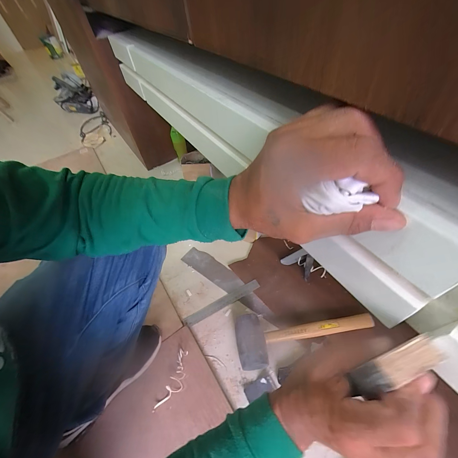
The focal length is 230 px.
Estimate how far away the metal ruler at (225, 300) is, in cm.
65.5
